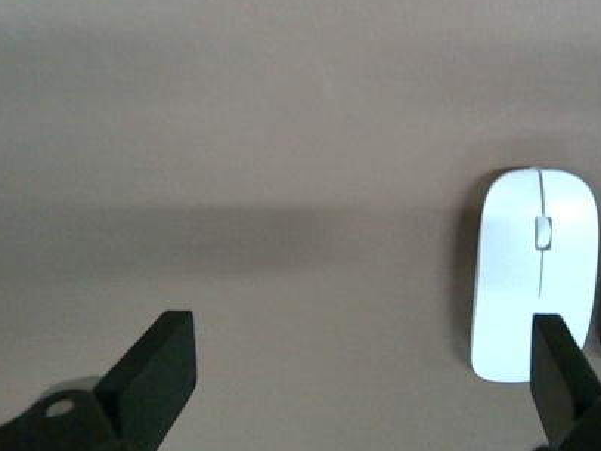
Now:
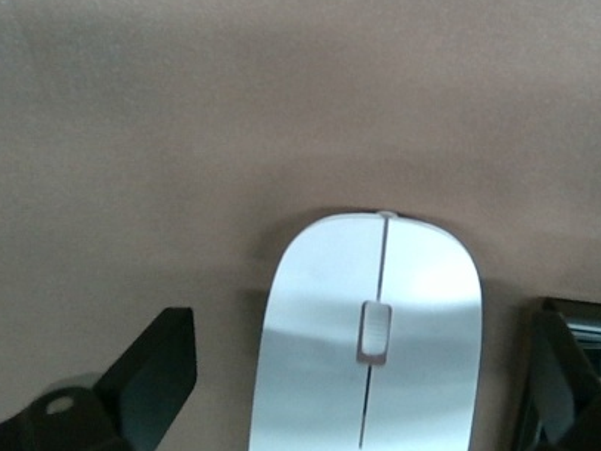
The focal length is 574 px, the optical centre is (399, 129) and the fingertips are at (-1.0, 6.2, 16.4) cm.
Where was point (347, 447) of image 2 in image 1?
[532, 298]
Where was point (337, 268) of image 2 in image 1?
[518, 201]
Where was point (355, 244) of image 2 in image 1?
[525, 187]
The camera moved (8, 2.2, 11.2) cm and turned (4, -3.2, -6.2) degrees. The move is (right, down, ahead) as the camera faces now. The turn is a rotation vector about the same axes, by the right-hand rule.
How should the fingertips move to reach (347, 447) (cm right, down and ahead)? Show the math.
Match in image 1: (532, 298)
Lens distortion: small
Corrected for the turn = (532, 298) rotated by (-4, 3.2, 6.2) degrees = (548, 361)
Shift in x = 548 − 347 = 201 px
Pixels from centre = 548 − 399 = 149 px
Depth = (focal length × move right − pixels from centre × move ahead) ÷ shift = (574 × 8 − 149 × 11.2) ÷ 201 = (4592 − 1668.8) ÷ 201 = 2923.2 ÷ 201 = 14.5 cm
Right of the camera = (x − centre x) × depth ÷ focal length = (347 − 399) × 14.5 ÷ 574 = -1.3 cm
Down from the camera = (y − centre y) × depth ÷ focal length = (447 − 129) × 14.5 ÷ 574 = 8.0 cm
From the fingertips = (right, down, depth) − fingertips = (-1.3, 8.0, 14.5) − (-1.0, 6.2, 16.4) = (-0.3, 1.8, -1.9) cm
Between the fingers? maybe
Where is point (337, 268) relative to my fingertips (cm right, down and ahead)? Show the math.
Match in image 1: (518, 201)
Lens distortion: small
Corrected for the turn = (518, 201) rotated by (-4, 3.2, 6.2) degrees = (543, 258)
Shift in x = 543 − 337 = 206 px
Pixels from centre = 543 − 399 = 144 px
Depth = (focal length × move right − pixels from centre × move ahead) ÷ shift = (574 × 8 − 144 × 11.2) ÷ 206 = (4592 − 1612.8) ÷ 206 = 2979.2 ÷ 206 = 14.5 cm
Right of the camera = (x − centre x) × depth ÷ focal length = (337 − 399) × 14.5 ÷ 574 = -1.6 cm
Down from the camera = (y − centre y) × depth ÷ focal length = (268 − 129) × 14.5 ÷ 574 = 3.5 cm
From the fingertips = (right, down, depth) − fingertips = (-1.6, 3.5, 14.5) − (-1.0, 6.2, 16.4) = (-0.6, -2.7, -1.9) cm
Between the fingers? no
